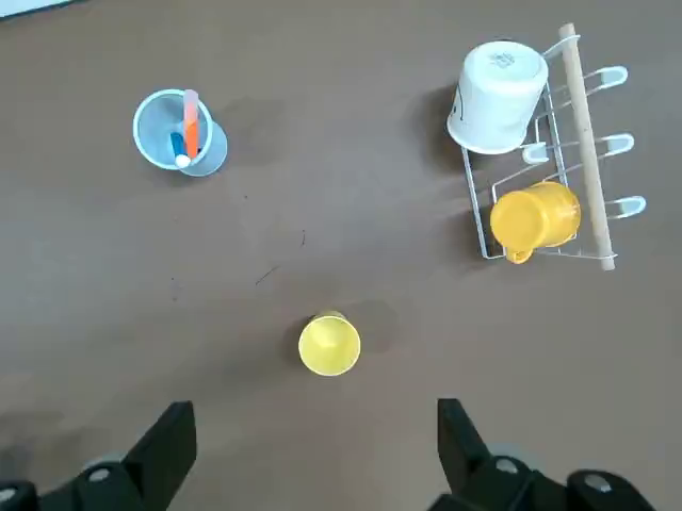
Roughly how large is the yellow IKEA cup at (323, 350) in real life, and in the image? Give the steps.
True size ≈ 8.2 cm
Edge pixels: (307, 367), (351, 324)
Apparent size = √((351 − 307)² + (367 − 324)²) = 62 px
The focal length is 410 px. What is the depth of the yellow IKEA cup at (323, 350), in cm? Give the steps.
Distance from the camera = focal length × true size / apparent size = 410 × 8.2 / 62 = 54.2 cm
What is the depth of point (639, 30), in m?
0.568
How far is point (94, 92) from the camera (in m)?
0.557
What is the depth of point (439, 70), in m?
0.566
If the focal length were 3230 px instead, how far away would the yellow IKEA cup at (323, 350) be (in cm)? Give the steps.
Distance from the camera = focal length × true size / apparent size = 3230 × 8.2 / 62 = 427.2 cm
